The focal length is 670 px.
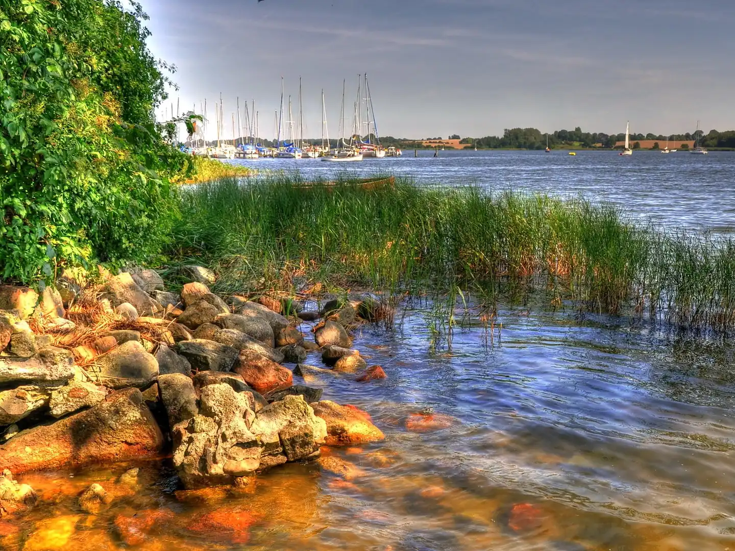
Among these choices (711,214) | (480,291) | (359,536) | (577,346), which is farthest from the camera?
(711,214)

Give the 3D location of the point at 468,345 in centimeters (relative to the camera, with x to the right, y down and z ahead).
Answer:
(129, 88, 840)

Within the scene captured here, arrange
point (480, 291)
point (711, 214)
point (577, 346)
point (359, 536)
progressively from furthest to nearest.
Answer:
point (711, 214) > point (480, 291) > point (577, 346) > point (359, 536)

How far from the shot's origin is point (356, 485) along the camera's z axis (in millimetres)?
4768

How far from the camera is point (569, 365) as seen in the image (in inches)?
293

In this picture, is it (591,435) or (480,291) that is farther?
(480,291)

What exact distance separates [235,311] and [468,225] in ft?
15.7

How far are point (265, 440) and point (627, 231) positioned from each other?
7.55 m

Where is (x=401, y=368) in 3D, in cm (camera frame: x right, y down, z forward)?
(39, 105, 750)

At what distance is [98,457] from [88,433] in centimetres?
20

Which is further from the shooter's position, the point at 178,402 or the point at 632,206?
the point at 632,206

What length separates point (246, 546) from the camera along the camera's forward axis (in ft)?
13.2

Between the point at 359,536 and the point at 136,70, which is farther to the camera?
the point at 136,70

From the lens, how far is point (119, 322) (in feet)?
22.6

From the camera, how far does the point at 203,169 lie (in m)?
31.7

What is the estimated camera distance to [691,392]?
258 inches

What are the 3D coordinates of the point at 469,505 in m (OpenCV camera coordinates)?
(0.69, 1.56, 4.46)

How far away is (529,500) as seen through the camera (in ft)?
14.8

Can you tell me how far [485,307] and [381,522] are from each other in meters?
6.14

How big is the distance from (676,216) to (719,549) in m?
21.9

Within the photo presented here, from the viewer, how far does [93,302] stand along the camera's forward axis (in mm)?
6942

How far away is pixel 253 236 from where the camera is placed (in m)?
11.6

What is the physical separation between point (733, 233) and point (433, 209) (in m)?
10.4
